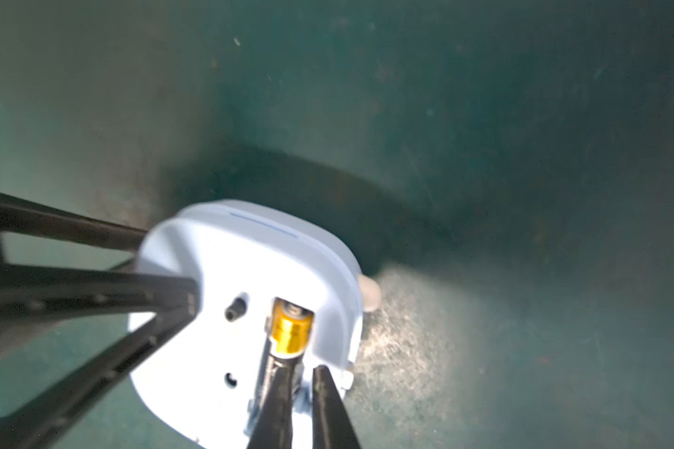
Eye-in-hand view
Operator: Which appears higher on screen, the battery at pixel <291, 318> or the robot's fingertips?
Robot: the battery at pixel <291, 318>
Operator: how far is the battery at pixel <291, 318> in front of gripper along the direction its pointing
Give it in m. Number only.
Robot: 0.015
